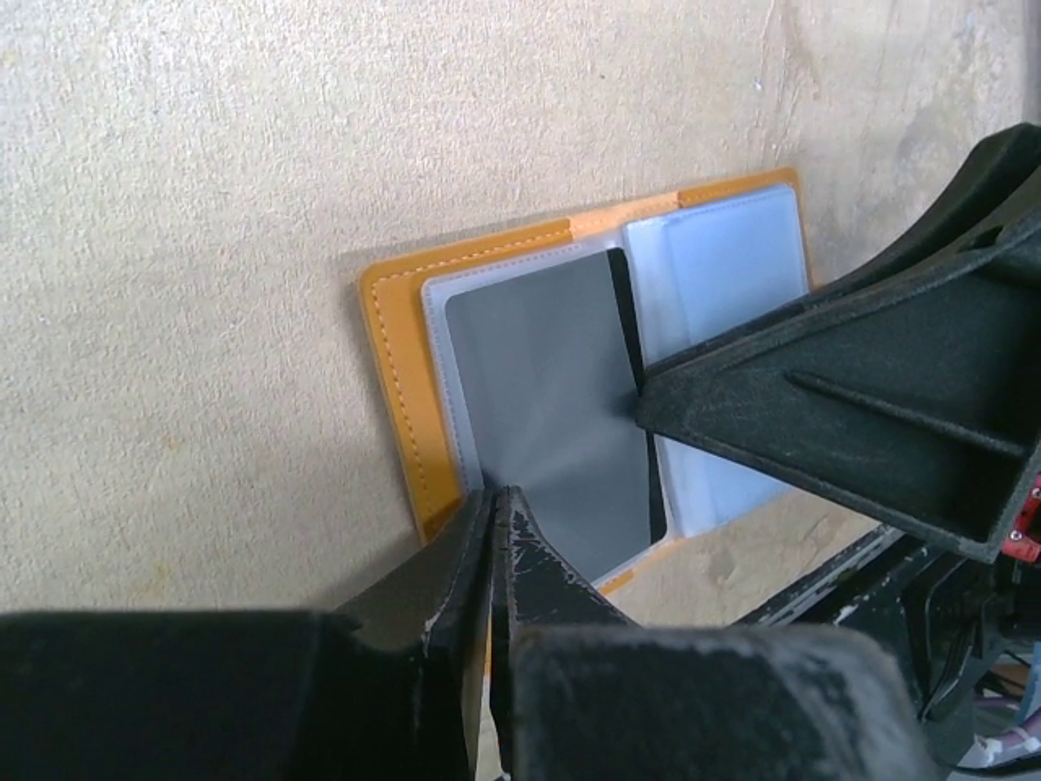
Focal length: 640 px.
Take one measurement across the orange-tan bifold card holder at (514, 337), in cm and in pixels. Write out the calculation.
Physical span: about 9.7 cm
Edge pixels: (573, 217), (653, 554)
Span in the image = sqrt((653 - 573)^2 + (554 - 217)^2) = 346 px
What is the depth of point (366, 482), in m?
0.14
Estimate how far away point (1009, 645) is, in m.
0.32
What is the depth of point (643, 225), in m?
0.17
